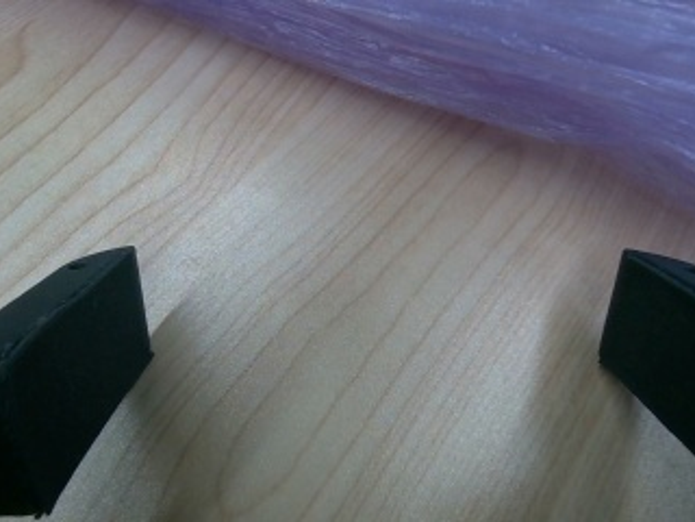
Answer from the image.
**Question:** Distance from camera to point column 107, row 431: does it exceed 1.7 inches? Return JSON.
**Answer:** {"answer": true}

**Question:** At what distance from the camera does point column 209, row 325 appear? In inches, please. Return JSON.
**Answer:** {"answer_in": 3.9}

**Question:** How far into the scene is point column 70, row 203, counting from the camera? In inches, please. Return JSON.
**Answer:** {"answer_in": 4.3}

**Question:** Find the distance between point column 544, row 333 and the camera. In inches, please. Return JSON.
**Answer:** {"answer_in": 3.9}

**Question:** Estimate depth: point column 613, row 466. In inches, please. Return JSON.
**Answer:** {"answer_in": 3.6}

